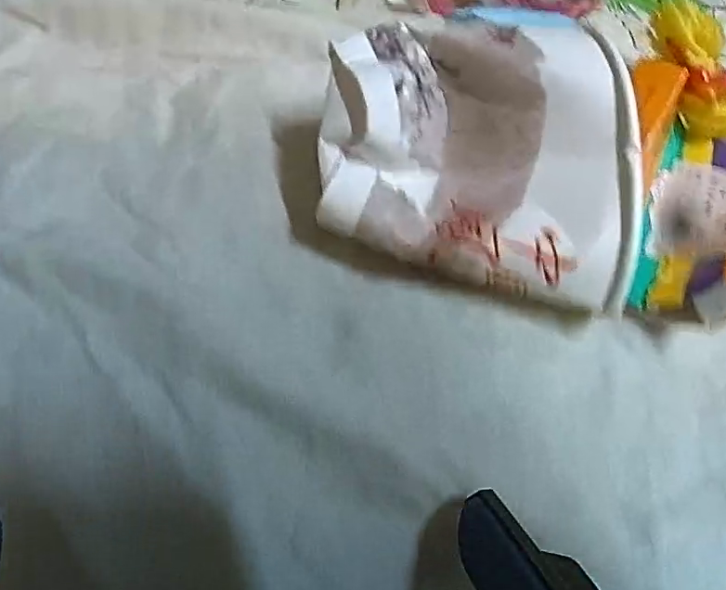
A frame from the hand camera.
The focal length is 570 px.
- Judging by depth only, is the spot at pixel (38, 80) nearer to the viewer than the spot at pixel (416, 253)? Yes or no?
- No.
- Camera distance of the orange carton at (713, 217), in cm?
- 15.8 centimetres.
- Tell me the distance from the viewpoint to the crushed paper cup at (471, 170). [cm]
- 14.6 centimetres.
- Give the depth of the spot at pixel (32, 22) relative to the camera. [cm]
- 21.6 centimetres.
- Am I right that the spot at pixel (480, 180) is closer to the camera than the spot at pixel (50, 531), or not? Yes or no?
- No.
- What's the distance to the spot at pixel (673, 405) from the camera position, in cm?
- 13.5 centimetres.
- what is distance of the spot at pixel (163, 524) to the camera
[cm]
- 10.7 centimetres.
- Judging from the image, how far is the spot at pixel (50, 531) from the orange carton at (713, 217), in cm?
- 20.3 centimetres.
